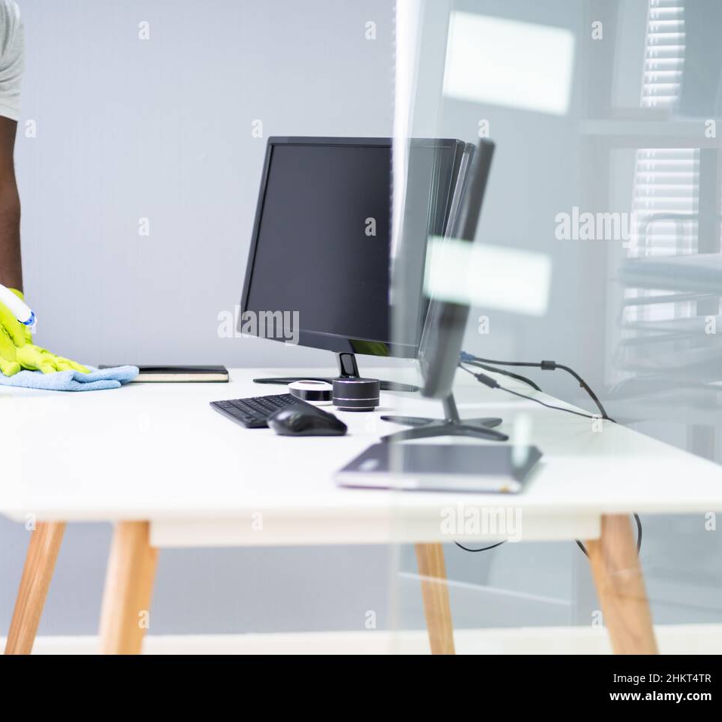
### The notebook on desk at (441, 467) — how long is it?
0.24 meters.

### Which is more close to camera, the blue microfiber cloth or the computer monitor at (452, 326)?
The computer monitor.

